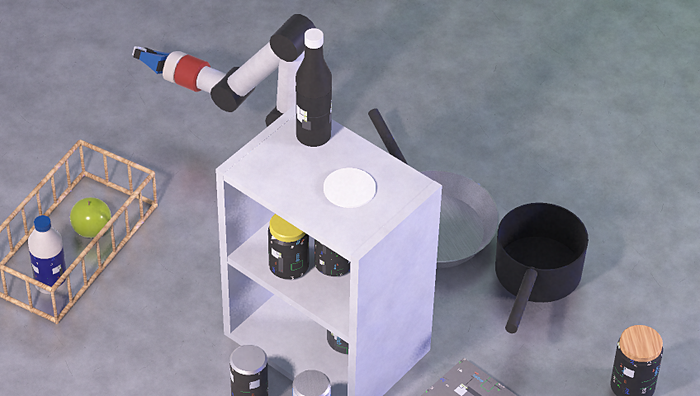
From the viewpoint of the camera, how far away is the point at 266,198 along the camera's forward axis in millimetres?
3313

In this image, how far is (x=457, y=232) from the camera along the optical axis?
3856 millimetres

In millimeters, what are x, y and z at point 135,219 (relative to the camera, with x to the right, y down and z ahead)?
(-415, 41, 3872)

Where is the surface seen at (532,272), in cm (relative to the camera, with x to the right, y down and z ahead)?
(33.4, 13.7, 366.7)

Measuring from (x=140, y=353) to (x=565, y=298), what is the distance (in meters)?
0.798

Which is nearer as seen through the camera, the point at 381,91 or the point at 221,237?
the point at 221,237

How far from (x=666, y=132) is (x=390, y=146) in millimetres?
575

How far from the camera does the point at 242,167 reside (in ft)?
11.021

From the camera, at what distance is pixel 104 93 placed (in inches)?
161.60

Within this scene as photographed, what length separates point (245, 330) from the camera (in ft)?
12.032

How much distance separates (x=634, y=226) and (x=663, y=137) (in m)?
0.257

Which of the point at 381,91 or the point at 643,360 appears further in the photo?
the point at 381,91

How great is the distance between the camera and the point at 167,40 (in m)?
4.215

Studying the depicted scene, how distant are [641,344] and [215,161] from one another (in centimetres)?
97.0

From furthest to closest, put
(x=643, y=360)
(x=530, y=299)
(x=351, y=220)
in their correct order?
(x=530, y=299)
(x=643, y=360)
(x=351, y=220)

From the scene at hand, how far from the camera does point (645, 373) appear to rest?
11.547ft

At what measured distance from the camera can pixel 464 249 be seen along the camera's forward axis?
12.552 ft

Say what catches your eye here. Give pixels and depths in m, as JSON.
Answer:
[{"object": "pot", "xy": [539, 255], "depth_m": 3.819}, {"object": "jar", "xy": [636, 361], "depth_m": 3.503}]
